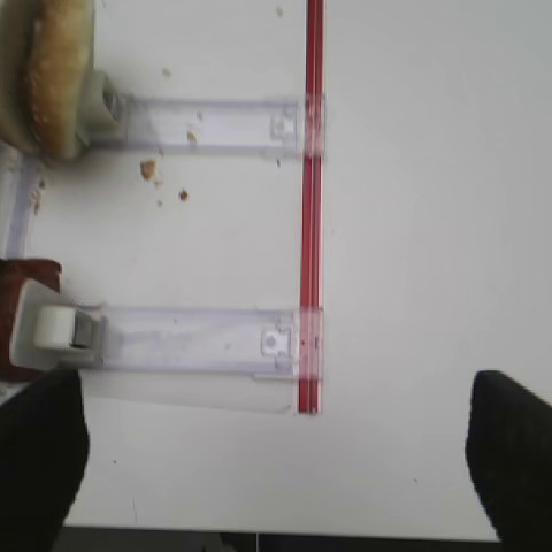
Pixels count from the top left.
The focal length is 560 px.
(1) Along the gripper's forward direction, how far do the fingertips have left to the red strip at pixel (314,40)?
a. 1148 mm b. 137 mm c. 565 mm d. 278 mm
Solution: d
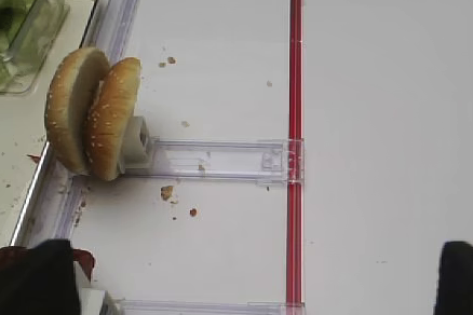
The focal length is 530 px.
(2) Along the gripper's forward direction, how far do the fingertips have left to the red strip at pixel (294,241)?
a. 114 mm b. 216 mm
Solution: b
